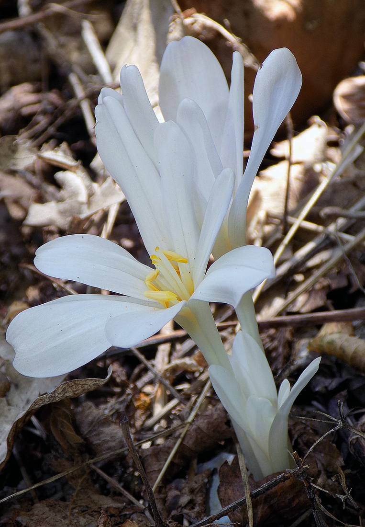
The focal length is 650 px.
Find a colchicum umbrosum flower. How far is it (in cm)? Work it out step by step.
Pixel: (176, 239)
Opposite edges: (192, 40), (255, 476)
Span in pixels = sqrt((255 - 192)^2 + (476 - 40)^2) = 441 px
Actual span: about 8.2 cm
Depth = focal length * actual span / span in pixels = 650 * 8.2 / 441 = 12.1 cm
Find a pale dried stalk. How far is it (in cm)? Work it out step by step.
Pixel: (182, 434)
Opposite edges: (153, 490), (210, 381)
Span in pixels = sqrt((210 - 153)^2 + (490 - 381)^2) = 123 px
Actual span: about 2.7 cm
Depth = focal length * actual span / span in pixels = 650 * 2.7 / 123 = 14.3 cm
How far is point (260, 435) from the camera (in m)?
0.121
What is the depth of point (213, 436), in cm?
14.2
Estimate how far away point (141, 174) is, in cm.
12.7
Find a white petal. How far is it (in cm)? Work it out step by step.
Pixel: (266, 124)
Opposite edges: (231, 244), (286, 49)
Span in pixels = sqrt((286 - 231)^2 + (244 - 49)^2) = 203 px
Actual span: about 3.6 cm
Depth = focal length * actual span / span in pixels = 650 * 3.6 / 203 = 11.5 cm
